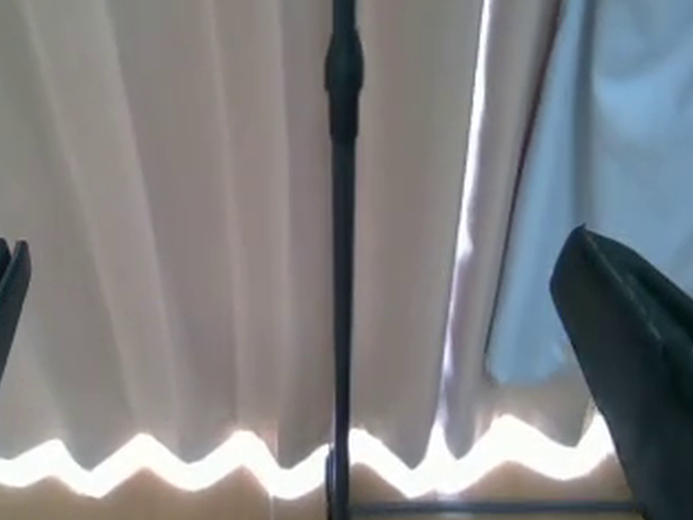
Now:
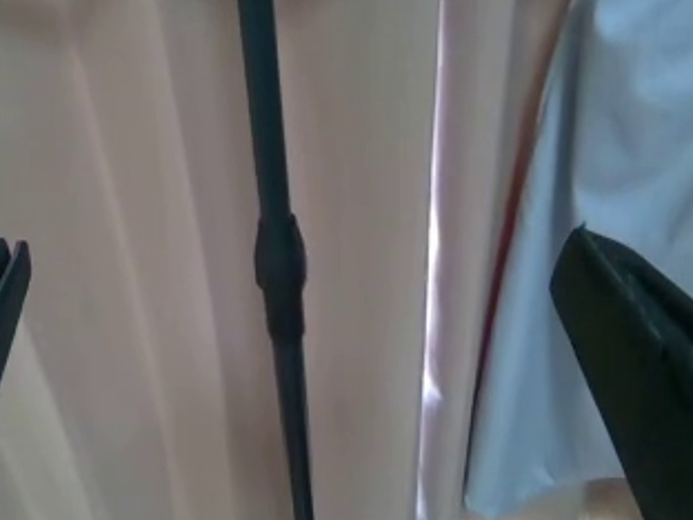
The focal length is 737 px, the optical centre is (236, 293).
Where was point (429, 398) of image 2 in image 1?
[463, 252]
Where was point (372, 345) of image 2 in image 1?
[419, 199]
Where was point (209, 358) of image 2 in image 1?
[280, 194]
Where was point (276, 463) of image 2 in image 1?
[327, 304]
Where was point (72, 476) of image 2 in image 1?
[155, 289]
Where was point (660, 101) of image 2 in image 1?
out of view
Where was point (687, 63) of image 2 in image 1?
out of view
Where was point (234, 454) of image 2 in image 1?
[292, 288]
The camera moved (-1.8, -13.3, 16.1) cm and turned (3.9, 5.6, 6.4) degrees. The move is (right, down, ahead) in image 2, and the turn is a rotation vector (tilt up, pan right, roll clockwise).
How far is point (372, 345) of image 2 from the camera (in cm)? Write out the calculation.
Same point in image 1: (419, 199)
Lens distortion: small
With the camera's turn undone = (419, 199) rotated by (-3.9, -5.6, -6.4) degrees = (335, 236)
Shift in y = 236 - 345 = -109 px
Pixels from centre = 236 - 293 = -57 px
Depth = (focal length * move down - pixels from centre * move ahead) / shift = (737 * (-13.3) - (-57) * 16.1) / (-109) = (-9802.1 - (-917.7)) / (-109) = -8884.4 / (-109) = 81.5 cm
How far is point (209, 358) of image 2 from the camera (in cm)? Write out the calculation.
Same point in image 1: (280, 194)
Lens distortion: small
With the camera's turn undone = (280, 194) rotated by (-3.9, -5.6, -6.4) degrees = (200, 244)
Shift in y = 244 - 358 = -114 px
Pixels from centre = 244 - 293 = -49 px
Depth = (focal length * move down - pixels from centre * move ahead) / shift = (737 * (-13.3) - (-49) * 16.1) / (-114) = (-9802.1 - (-788.9)) / (-114) = -9013.2 / (-114) = 79.1 cm
